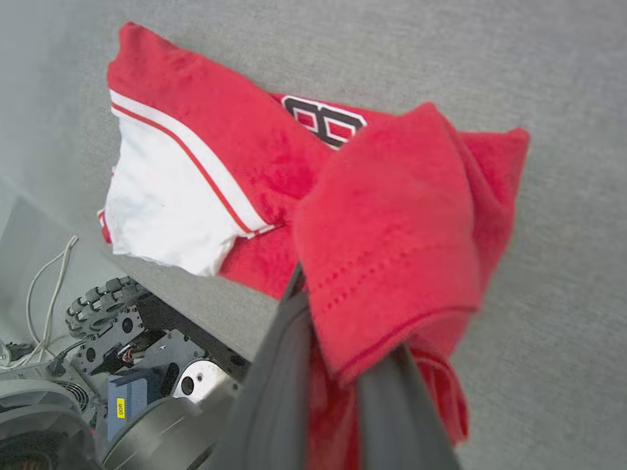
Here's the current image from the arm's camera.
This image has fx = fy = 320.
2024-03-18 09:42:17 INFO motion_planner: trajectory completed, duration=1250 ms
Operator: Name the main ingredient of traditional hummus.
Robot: Chickpeas
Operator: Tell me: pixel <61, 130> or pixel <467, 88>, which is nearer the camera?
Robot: Pixel <467, 88>.
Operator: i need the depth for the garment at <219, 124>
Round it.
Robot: 9in.
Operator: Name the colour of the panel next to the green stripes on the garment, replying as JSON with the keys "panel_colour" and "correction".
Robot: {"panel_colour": "white", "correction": "The garment has no green stripes; the stripes beside the panel are red and white."}
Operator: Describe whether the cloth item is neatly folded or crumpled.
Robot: It is crumpled and bunched up.
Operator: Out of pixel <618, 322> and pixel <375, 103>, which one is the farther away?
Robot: Pixel <375, 103>.
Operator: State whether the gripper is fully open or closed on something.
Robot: Closed on the fabric
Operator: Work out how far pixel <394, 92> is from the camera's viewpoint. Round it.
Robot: 7in.
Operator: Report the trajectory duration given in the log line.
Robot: 1250 ms
